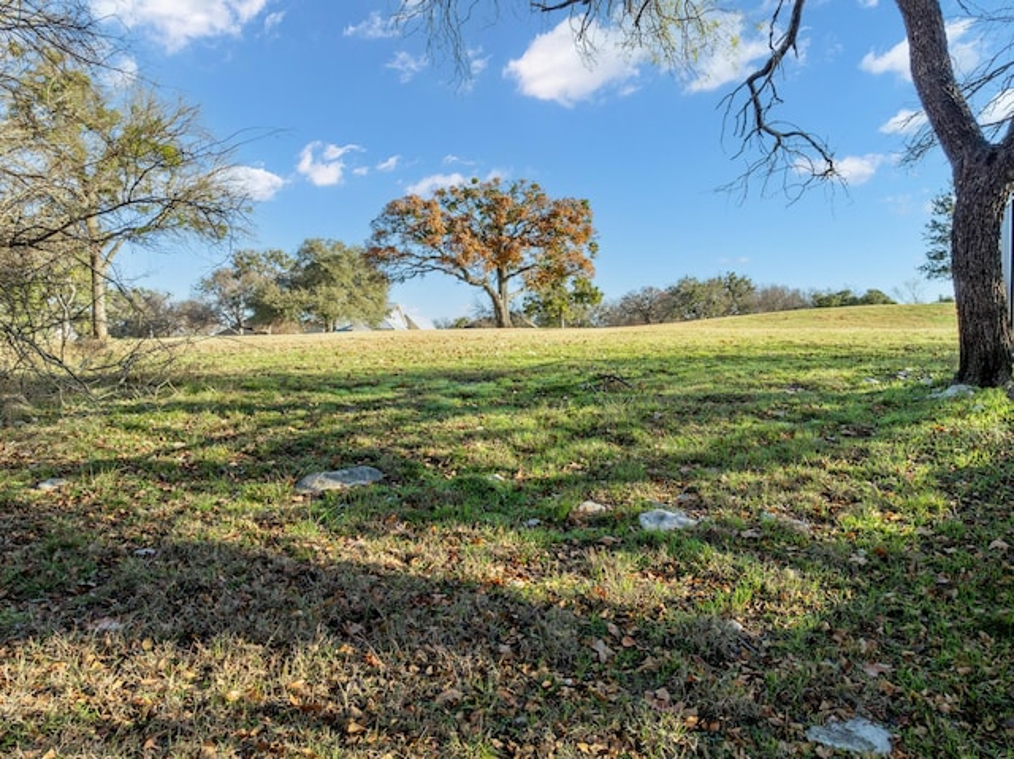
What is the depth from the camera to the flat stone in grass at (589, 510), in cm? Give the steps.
Edge pixels: (567, 518), (610, 508)
True size across the view ≈ 30.2 cm
Size in pixels = √((610 − 567)² + (518 − 508)²) = 44 px
Focal length ≈ 580 px
Depth = focal length × true size ÷ size in pixels = 580 × 30.2 ÷ 44 = 398.1 cm
